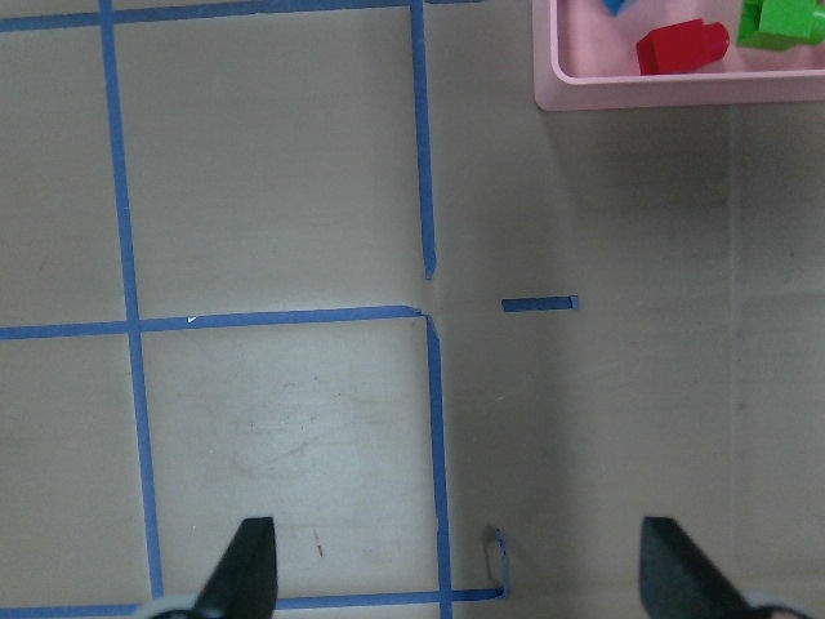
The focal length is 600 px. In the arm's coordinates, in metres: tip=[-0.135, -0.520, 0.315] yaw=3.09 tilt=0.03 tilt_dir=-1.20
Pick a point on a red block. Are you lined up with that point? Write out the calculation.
Red block: at (681, 48)
Where the gripper would land: (437, 352)
Gap right in the picture ≈ 0.177 m
Gap up in the picture ≈ 0.225 m
Picture right, in the arm's axes = (cos(yaw), sin(yaw)) = (cos(3.09), sin(3.09)) = (-0.999, 0.052)
Picture up, in the arm's axes = (-sin(yaw), cos(yaw)) = (-0.052, -0.999)
Move = gap right × picture right + gap up × picture up = 0.177 × (-0.999, 0.052) + 0.225 × (-0.052, -0.999) = (-0.189, -0.216) m
Goal = tip + move = (-0.135, -0.520) + (-0.189, -0.216) = (-0.324, -0.736) m
Distance to move = √((-0.189)² + (-0.216)²) = 0.287 m
Lined up (within 0.02 m)? 0.287 ≥ 0.02, so no
